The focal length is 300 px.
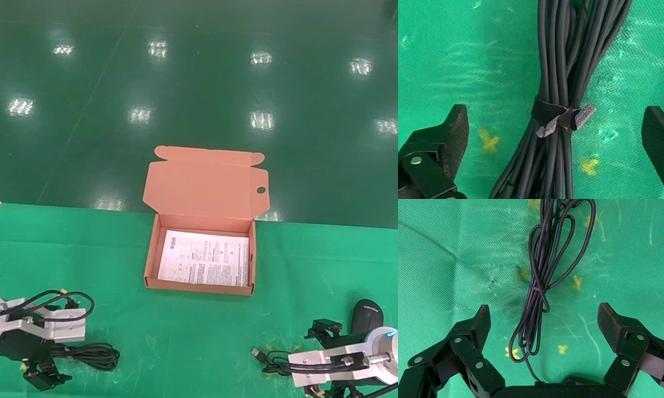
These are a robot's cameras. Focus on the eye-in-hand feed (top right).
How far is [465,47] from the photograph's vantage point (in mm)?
168

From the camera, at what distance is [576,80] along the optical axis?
151mm

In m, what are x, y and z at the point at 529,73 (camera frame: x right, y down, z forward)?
(0.000, -0.015, 0.169)

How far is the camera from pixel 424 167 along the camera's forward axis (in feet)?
0.348

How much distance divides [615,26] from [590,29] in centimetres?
1.5

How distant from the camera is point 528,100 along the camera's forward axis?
17.4 centimetres

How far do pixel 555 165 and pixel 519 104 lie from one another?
4.1 cm

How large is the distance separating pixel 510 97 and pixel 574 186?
69 mm

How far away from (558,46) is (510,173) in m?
0.078

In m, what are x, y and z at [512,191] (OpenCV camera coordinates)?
(-0.010, 0.053, 0.171)

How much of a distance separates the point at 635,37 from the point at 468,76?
0.095 m

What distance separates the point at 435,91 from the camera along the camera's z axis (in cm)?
17.7

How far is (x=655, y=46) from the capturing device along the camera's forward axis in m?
0.160

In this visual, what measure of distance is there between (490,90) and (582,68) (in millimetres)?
57

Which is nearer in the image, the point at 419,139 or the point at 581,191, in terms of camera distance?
the point at 419,139

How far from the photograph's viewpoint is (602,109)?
0.171 meters

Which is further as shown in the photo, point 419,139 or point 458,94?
point 458,94

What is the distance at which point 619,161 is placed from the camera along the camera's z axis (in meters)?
0.179

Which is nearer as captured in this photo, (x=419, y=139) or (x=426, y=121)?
(x=419, y=139)

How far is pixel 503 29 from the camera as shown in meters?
0.164

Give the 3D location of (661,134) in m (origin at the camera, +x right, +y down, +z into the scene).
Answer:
(0.060, 0.016, 0.136)
